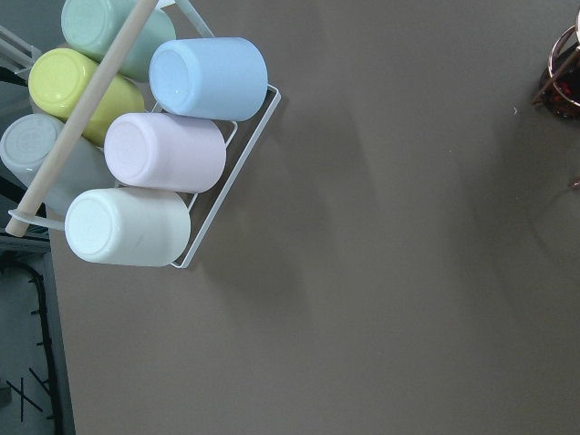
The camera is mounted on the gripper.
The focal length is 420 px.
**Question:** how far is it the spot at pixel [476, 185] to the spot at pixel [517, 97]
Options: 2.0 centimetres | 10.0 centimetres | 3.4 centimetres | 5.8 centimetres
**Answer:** 10.0 centimetres

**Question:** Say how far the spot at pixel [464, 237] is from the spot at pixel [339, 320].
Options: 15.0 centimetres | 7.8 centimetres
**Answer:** 15.0 centimetres

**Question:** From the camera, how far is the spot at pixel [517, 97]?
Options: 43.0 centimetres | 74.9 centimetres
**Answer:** 43.0 centimetres

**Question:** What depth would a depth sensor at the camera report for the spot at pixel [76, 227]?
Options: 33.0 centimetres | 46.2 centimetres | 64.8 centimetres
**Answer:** 33.0 centimetres

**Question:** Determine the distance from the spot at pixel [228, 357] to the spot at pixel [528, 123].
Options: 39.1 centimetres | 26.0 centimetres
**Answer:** 39.1 centimetres

